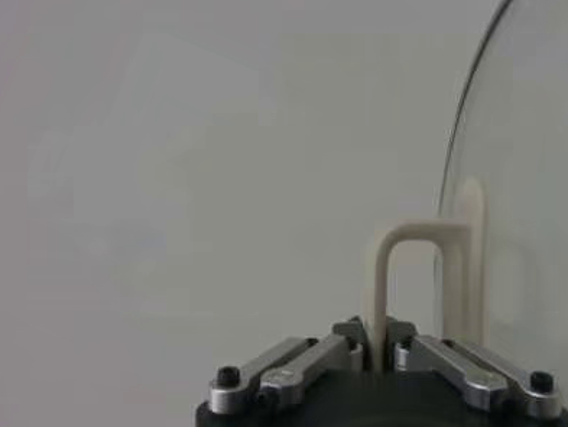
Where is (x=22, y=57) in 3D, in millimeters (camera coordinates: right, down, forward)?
(-323, -195, 643)

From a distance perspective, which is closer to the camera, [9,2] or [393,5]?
[393,5]

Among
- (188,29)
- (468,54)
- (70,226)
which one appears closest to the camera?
(468,54)

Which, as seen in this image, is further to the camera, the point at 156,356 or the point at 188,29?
the point at 156,356

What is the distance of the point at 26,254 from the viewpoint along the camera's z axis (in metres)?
0.673

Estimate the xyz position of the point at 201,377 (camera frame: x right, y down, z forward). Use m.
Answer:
(-0.106, 0.216, 0.652)

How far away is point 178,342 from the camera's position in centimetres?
65.1

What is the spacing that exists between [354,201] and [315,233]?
64 millimetres

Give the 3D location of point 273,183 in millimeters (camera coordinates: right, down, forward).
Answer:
(-10, -38, 604)

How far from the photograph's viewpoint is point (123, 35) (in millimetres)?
617

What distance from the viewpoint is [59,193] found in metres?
0.656

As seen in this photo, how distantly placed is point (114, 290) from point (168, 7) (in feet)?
1.190

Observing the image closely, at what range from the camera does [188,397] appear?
2.161 feet

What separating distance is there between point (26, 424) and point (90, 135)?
40.6 cm

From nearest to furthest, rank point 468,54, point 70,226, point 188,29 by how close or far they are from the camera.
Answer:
1. point 468,54
2. point 188,29
3. point 70,226

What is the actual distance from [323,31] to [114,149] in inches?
11.82

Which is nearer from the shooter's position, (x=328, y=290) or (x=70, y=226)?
(x=328, y=290)

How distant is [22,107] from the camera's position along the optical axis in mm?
651

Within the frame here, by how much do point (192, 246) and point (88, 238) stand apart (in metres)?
0.136

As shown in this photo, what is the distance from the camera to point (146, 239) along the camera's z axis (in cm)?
64.1

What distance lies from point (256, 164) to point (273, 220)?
74mm

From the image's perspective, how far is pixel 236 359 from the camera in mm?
640

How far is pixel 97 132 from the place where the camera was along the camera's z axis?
2.090 ft
